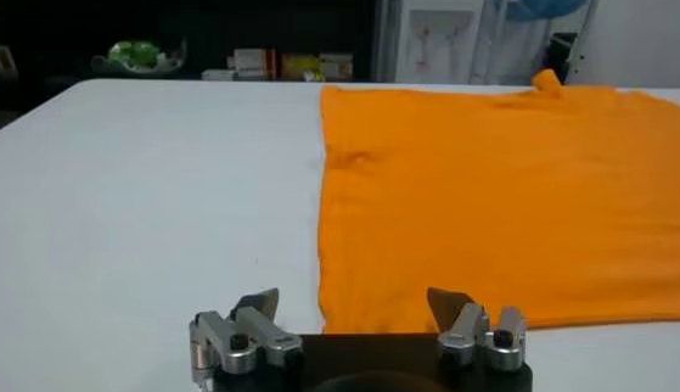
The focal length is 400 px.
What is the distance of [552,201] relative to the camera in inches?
14.05

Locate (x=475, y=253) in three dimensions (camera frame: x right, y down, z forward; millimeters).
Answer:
(99, 42, 292)

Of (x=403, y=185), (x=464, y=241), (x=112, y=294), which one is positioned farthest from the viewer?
(x=403, y=185)

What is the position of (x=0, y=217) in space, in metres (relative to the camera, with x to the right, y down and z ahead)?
(-0.278, 0.017, 0.323)

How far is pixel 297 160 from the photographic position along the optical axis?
415 millimetres

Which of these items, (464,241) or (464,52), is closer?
(464,241)

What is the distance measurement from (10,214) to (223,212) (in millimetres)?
174

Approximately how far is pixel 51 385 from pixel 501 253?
0.290 metres

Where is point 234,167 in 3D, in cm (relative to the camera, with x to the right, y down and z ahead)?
(-10.6, -2.8, 40.0)

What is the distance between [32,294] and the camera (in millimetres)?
257

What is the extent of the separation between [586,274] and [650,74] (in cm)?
229.4

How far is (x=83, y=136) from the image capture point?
0.449 metres

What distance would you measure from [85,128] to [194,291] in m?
0.321

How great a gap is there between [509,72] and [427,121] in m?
1.691

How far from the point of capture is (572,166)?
1.365ft

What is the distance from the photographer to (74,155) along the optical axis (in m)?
0.413

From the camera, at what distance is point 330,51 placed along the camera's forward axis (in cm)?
185.5

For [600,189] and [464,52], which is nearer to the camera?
[600,189]

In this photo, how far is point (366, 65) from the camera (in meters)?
1.845

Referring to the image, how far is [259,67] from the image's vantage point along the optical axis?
1.765 meters

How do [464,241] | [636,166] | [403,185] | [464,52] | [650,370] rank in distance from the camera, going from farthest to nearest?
[464,52] > [636,166] > [403,185] > [464,241] > [650,370]

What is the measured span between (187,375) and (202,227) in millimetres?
131

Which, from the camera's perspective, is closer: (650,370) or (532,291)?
(650,370)
